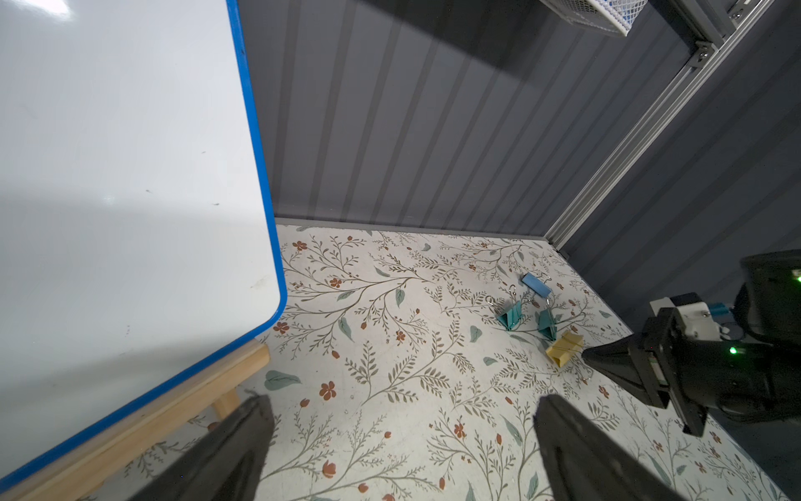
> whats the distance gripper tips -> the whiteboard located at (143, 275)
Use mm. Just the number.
141
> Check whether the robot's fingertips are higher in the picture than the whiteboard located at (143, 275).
no
